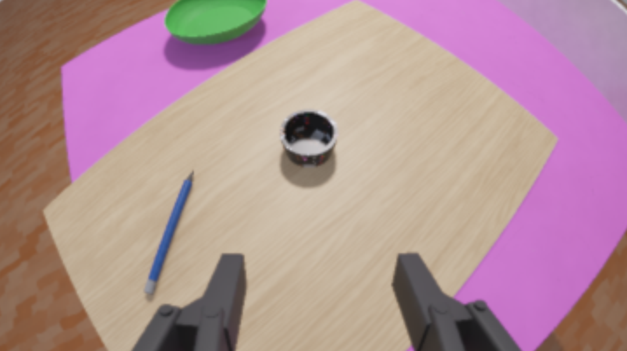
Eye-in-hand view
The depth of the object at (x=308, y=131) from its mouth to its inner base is 2.5 centimetres.
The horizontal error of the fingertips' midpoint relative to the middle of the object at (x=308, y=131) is 16.3 centimetres.
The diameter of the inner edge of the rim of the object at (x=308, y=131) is 4.8 centimetres.
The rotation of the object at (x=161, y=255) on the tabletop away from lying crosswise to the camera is 78°.
